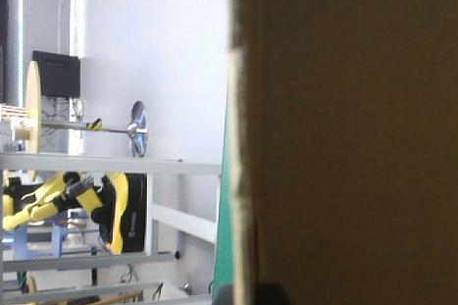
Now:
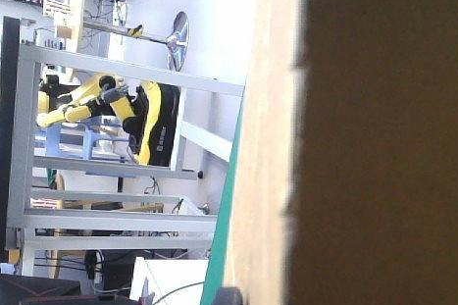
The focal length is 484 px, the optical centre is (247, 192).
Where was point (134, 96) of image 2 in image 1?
[100, 186]
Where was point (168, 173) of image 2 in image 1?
[143, 258]
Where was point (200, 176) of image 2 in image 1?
[177, 256]
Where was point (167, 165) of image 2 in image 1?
[141, 250]
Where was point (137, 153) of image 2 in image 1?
[109, 242]
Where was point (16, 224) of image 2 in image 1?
out of view
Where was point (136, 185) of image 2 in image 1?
[112, 275]
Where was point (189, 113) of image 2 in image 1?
[158, 196]
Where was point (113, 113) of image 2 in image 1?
[80, 206]
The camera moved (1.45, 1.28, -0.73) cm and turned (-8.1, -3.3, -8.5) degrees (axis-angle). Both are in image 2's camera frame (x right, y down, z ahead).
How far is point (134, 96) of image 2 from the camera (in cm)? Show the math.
Match in image 1: (100, 186)
Lens distortion: small
With the camera's turn undone = (100, 186) rotated by (8.1, 3.3, 8.5) degrees = (136, 98)
Parallax in x = 136 − 134 = 2 px, too small to triangulate
Depth ≈ 350.1 cm
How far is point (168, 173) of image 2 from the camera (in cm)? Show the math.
Match in image 1: (143, 258)
Lens distortion: small
With the camera's turn undone = (143, 258) rotated by (8.1, 3.3, 8.5) degrees = (169, 175)
Parallax in y = 175 − 173 = 2 px, too small to triangulate
Depth ≈ 348.5 cm
